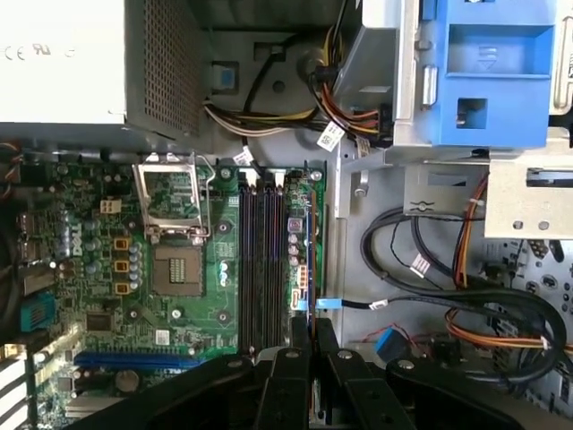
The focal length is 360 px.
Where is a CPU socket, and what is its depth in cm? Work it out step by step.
Location: (177, 269)
Edges: (153, 270), (202, 270)
Size in the image = 202 - 153 = 49 px
Actual size ~ 4.1 cm
Distance = focal length * actual size / size in the image = 360 * 4.1 / 49 = 30.1 cm
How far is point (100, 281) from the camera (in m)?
0.293
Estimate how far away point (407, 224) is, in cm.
29.7
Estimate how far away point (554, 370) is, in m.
0.233
